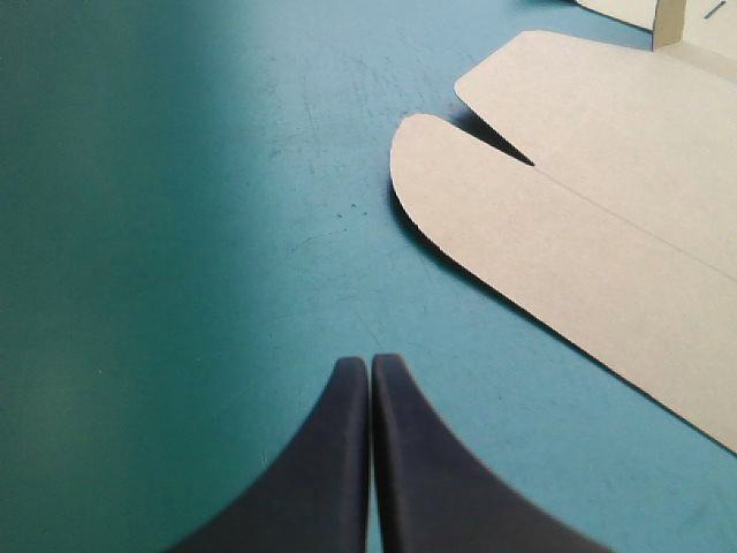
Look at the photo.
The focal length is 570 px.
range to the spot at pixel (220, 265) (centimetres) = 34.0
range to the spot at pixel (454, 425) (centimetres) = 27.7
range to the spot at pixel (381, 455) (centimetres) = 9.4
